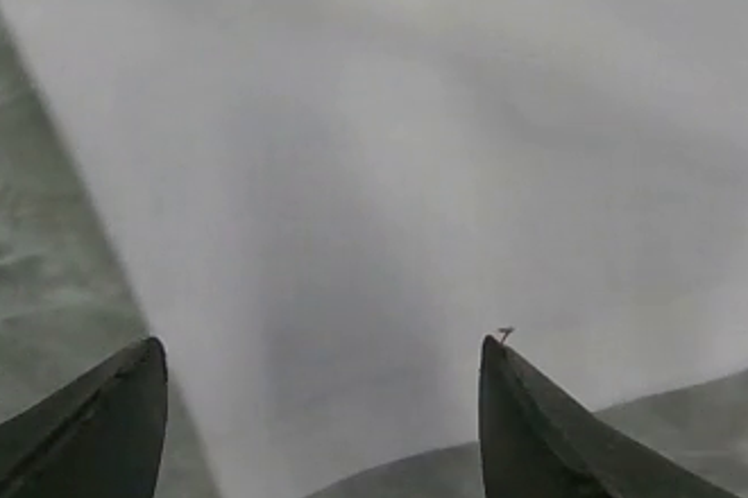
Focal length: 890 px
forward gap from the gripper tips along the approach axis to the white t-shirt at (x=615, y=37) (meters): 0.072
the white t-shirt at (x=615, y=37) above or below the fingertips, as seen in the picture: above
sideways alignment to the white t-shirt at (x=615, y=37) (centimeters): right by 6.0
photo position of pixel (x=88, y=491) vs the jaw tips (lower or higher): lower
